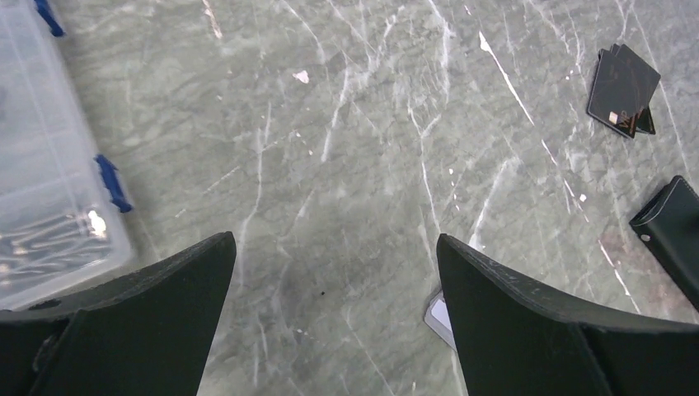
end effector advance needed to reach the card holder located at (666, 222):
98 mm
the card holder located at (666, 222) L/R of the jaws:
right
